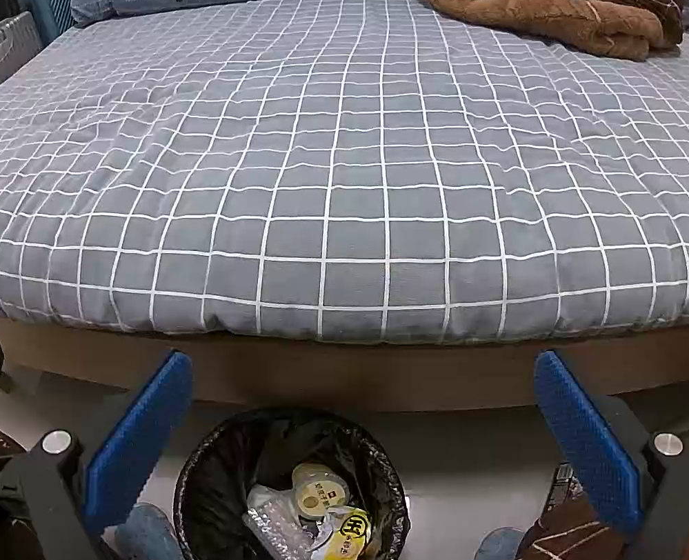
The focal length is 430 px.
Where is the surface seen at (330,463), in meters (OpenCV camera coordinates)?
(-0.024, 0.272, 0.587)

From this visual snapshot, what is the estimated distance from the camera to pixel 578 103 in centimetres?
47.3

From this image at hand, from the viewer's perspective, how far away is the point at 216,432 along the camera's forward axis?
0.51 metres

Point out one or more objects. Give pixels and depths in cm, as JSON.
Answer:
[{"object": "yellow packet", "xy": [347, 537], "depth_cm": 56.7}, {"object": "yellow round tub", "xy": [318, 489], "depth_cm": 57.9}, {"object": "black liner", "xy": [220, 505], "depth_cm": 53.4}]

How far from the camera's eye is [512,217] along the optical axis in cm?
34.8

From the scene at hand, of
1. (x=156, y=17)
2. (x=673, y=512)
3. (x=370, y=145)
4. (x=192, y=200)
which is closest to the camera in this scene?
(x=673, y=512)

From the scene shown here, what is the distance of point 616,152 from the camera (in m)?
0.41

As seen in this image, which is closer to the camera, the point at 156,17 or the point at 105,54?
the point at 105,54

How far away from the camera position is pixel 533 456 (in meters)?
0.68

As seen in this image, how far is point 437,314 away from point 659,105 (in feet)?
1.64

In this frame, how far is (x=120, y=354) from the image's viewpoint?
0.46 m

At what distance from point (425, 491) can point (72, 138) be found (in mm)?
789

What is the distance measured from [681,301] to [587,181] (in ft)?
0.51

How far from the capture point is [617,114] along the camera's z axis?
0.45 metres

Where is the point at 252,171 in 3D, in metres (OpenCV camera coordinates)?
(-0.091, -0.105, 0.401)

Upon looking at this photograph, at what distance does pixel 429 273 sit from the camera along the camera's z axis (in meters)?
0.33

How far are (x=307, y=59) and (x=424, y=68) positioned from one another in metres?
0.18
